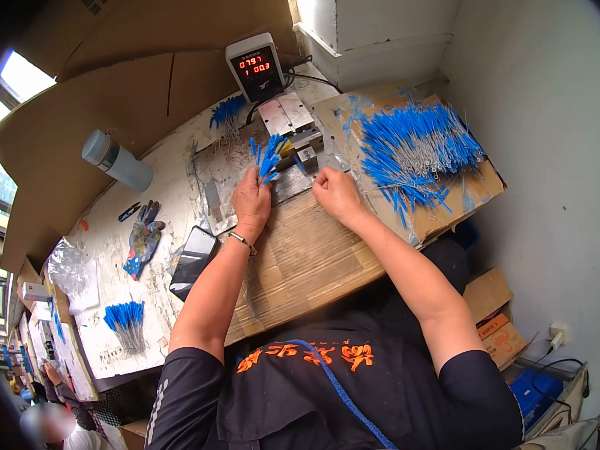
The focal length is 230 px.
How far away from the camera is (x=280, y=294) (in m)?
0.425

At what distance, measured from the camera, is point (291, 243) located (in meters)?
0.444

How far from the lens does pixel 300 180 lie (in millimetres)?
465

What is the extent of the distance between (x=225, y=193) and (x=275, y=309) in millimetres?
265

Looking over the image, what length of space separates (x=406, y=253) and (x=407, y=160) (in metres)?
0.202

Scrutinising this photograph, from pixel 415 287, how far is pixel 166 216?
0.565 meters

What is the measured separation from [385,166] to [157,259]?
56.7cm

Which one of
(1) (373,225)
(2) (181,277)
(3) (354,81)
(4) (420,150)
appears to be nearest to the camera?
(1) (373,225)

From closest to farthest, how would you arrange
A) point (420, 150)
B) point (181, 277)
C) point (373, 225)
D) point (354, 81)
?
point (373, 225) → point (420, 150) → point (181, 277) → point (354, 81)

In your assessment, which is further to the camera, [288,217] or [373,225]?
[288,217]

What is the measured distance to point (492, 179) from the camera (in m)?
0.395

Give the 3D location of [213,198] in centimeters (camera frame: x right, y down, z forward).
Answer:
(-19.3, -5.9, 48.6)

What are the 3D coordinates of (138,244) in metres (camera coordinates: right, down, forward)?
(-0.424, 0.049, 0.496)

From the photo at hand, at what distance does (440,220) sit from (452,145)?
15.7 cm

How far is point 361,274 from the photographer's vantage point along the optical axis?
41.2cm

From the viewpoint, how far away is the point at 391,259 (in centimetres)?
33.5

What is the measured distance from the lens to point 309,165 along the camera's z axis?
1.494 feet

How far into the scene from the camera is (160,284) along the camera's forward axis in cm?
47.2

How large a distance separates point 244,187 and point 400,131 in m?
0.327

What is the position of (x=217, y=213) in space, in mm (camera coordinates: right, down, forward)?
(-178, -26, 475)

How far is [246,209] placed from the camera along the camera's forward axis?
41.2cm

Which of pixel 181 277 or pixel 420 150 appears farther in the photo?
pixel 181 277
